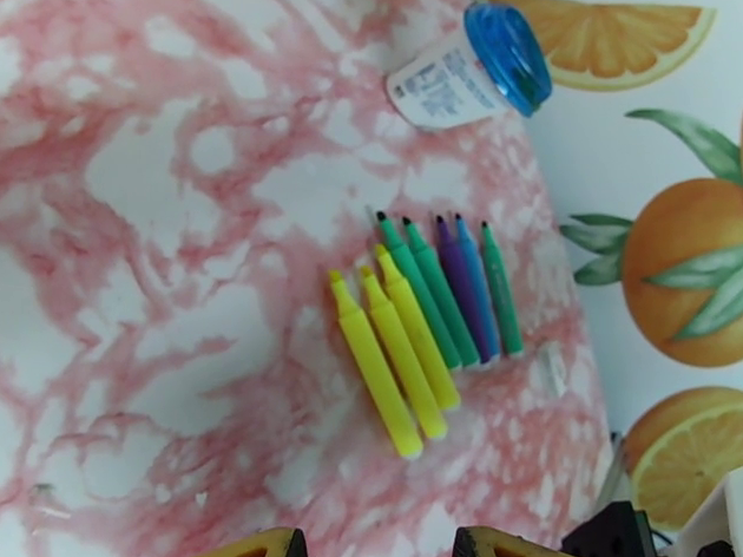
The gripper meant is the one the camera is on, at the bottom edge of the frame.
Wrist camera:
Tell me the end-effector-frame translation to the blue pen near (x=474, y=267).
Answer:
2.9 in to the right, 2.8 in down, 11.9 in forward
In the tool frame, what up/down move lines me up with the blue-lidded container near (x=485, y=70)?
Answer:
3.3 in up
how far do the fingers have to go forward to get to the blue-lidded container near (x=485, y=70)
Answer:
about 11.6 in
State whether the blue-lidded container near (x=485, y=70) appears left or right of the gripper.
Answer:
right
